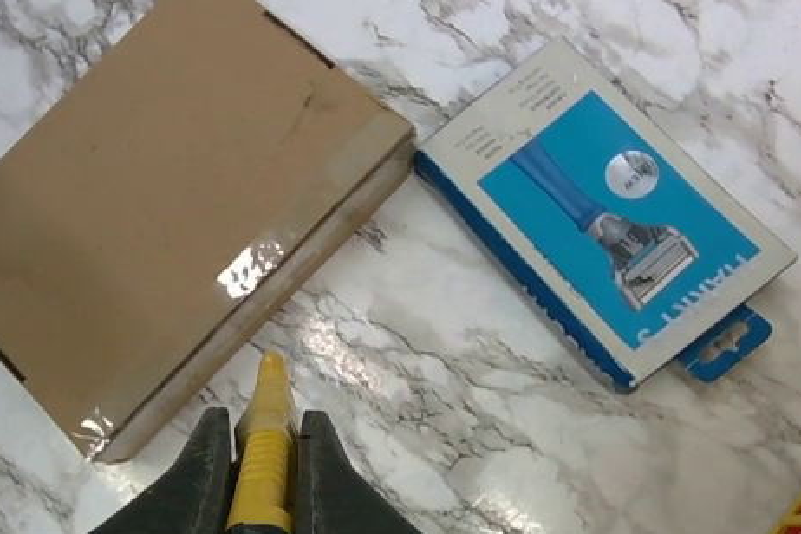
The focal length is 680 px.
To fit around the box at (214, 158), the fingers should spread 25.8 centimeters.
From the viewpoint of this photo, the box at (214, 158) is 40.0 centimeters away.
